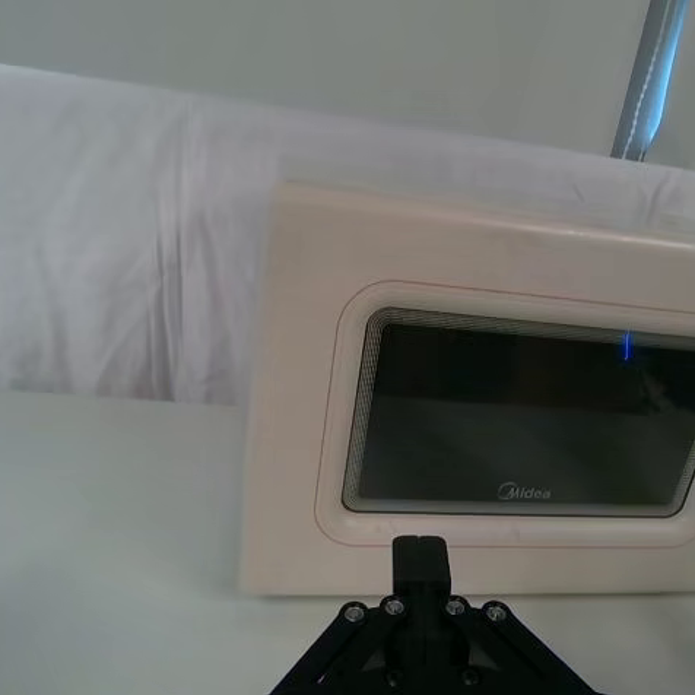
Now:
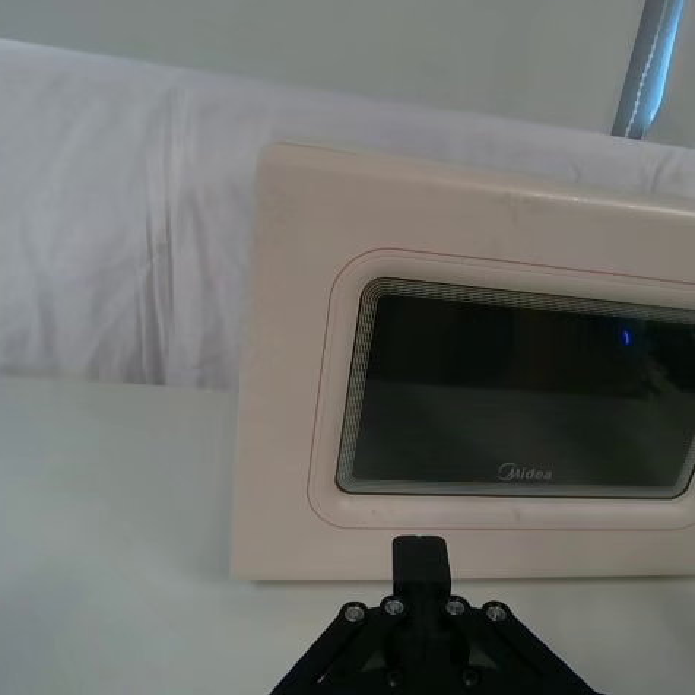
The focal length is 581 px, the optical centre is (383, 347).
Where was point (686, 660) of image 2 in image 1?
[682, 676]
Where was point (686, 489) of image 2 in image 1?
[682, 508]
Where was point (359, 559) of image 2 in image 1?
[364, 576]
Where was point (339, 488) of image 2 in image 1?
[345, 507]
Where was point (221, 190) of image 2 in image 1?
[229, 211]
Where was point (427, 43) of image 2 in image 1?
[430, 64]
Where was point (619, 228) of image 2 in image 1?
[615, 259]
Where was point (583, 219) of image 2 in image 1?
[580, 251]
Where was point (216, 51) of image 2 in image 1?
[225, 73]
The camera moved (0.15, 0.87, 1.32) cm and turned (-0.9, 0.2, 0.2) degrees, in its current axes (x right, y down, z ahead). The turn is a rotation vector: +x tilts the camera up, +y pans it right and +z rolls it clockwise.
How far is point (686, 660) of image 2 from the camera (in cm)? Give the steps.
Same point in image 1: (682, 676)
Lens distortion: small
Corrected for the turn = (682, 676) rotated by (0.9, -0.2, -0.2) degrees = (678, 662)
Disparity in x = 678 - 686 = -8 px, too small to triangulate
Estimated depth ≈ 33.8 cm
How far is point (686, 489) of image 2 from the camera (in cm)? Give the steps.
Same point in image 1: (682, 508)
Lens distortion: small
Corrected for the turn = (682, 508) rotated by (0.9, -0.2, -0.2) degrees = (679, 497)
Disparity in y = 497 - 489 = 8 px, too small to triangulate
Estimated depth ≈ 37.2 cm
